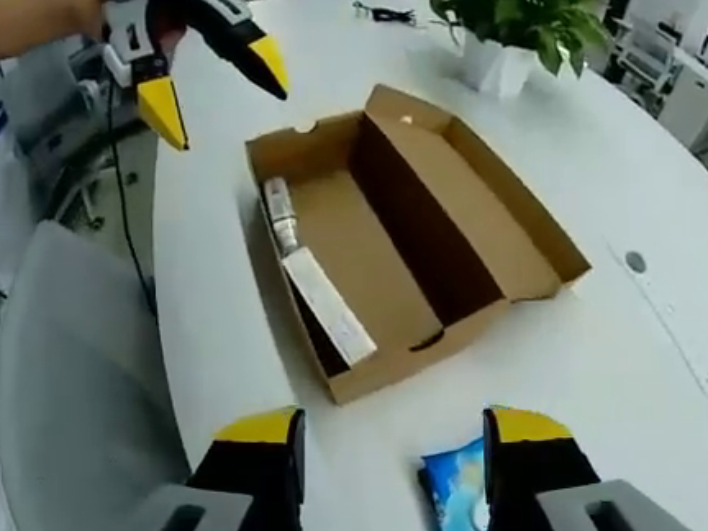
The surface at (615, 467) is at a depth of twenty-three centimetres.
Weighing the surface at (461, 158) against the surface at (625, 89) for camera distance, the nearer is the surface at (461, 158).
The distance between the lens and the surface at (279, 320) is thirty-five centimetres.
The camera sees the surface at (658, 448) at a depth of twenty-three centimetres.
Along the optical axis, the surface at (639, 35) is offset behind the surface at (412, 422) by one hundred thirty-eight centimetres.
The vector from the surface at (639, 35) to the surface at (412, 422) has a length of three hundred forty-five centimetres.
